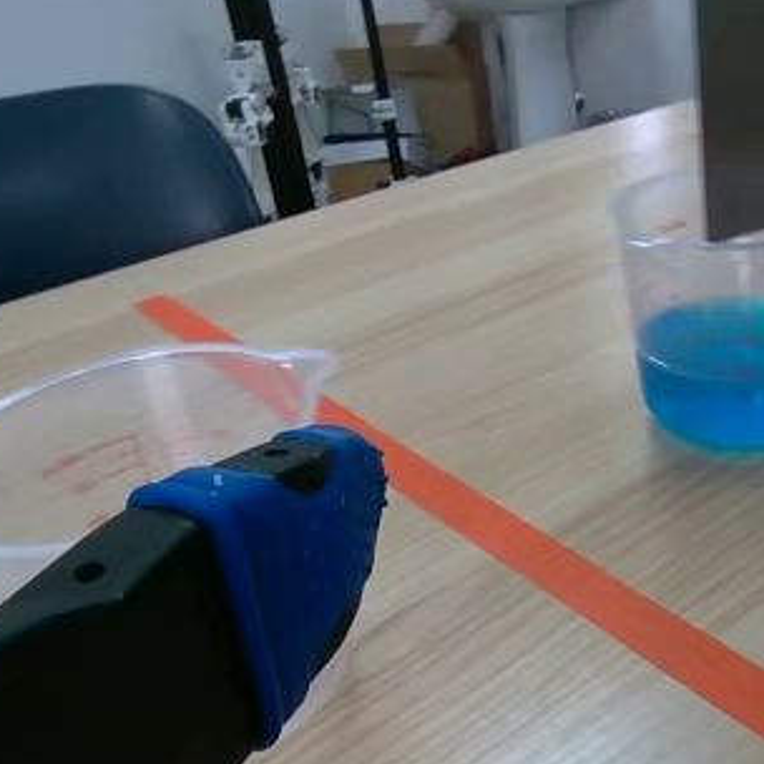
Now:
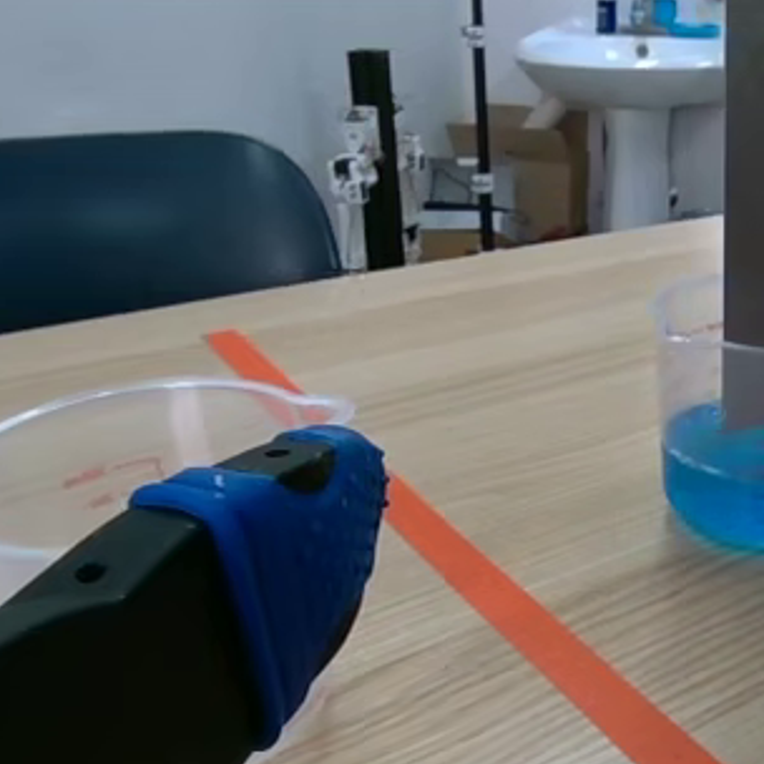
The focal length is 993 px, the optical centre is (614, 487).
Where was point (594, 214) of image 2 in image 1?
[501, 129]
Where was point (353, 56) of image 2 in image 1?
out of view
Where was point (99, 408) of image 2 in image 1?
[66, 392]
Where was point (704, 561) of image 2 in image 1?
[696, 467]
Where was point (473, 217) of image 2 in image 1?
[379, 146]
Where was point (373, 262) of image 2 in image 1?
[283, 206]
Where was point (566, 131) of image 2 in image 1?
[461, 45]
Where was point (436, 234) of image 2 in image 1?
[342, 169]
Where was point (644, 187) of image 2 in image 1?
[549, 94]
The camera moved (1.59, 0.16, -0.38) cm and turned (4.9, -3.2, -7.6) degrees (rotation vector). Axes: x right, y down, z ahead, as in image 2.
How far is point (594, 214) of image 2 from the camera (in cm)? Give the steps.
In image 1: (501, 129)
Lens distortion: small
Without the rotation = (501, 129) rotated by (-4.9, 3.2, 7.6) degrees = (600, 215)
Parallax in x = 600 − 594 = 6 px, too small to triangulate
Depth ≈ 279.0 cm
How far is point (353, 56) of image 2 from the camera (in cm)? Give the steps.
In image 1: out of view, so can't triangulate
Depth ≈ 191.6 cm
